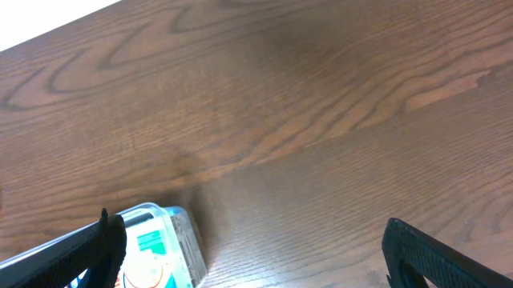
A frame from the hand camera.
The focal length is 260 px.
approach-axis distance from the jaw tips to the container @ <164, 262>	16.0 cm.
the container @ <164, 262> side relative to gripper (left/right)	Left.
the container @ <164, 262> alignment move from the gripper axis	Left: 11.3 cm, down: 20.1 cm.
